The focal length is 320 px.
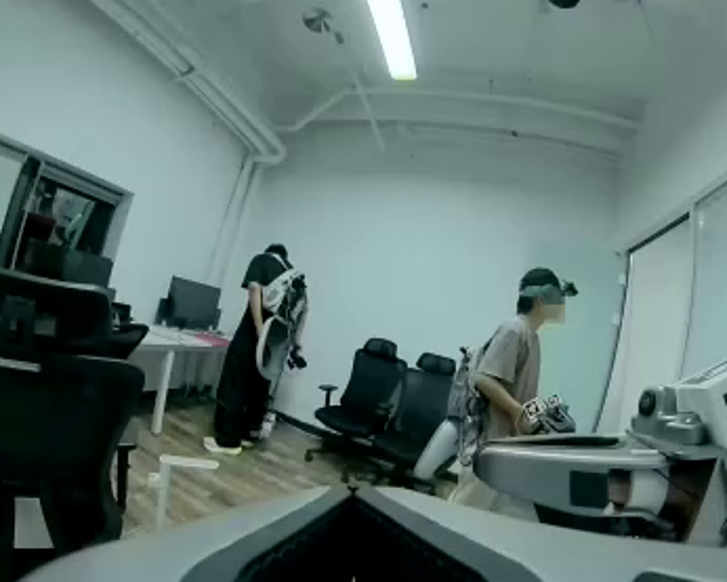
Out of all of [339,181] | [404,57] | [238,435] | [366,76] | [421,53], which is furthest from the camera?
[339,181]

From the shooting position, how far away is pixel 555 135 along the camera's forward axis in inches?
105.84

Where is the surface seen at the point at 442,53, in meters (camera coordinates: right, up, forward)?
(0.691, 2.127, 2.502)

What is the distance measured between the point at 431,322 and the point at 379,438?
118.6 centimetres

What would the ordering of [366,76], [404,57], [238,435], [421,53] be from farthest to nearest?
1. [366,76]
2. [421,53]
3. [238,435]
4. [404,57]

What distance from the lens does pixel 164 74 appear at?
7.151 ft

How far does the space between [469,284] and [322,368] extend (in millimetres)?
1661

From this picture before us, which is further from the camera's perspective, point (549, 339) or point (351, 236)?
point (351, 236)

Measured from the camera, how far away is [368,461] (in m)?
2.665

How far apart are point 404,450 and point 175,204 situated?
289.4cm

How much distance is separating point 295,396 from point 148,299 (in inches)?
67.81

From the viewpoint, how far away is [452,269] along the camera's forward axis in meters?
2.964

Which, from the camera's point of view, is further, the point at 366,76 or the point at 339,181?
the point at 339,181

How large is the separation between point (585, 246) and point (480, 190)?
113.8cm

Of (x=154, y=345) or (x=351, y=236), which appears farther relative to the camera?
(x=351, y=236)

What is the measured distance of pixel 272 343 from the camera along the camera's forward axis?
89.25 inches

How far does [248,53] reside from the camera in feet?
8.741

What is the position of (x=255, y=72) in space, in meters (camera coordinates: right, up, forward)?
(-1.085, 2.275, 2.903)

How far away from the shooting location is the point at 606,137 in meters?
2.540

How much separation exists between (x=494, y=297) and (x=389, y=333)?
1.042 m

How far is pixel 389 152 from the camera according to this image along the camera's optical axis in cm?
334.5

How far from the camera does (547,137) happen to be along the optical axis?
2.884 meters

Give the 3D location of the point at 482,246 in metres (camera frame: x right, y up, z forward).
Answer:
(1.124, 0.434, 2.934)
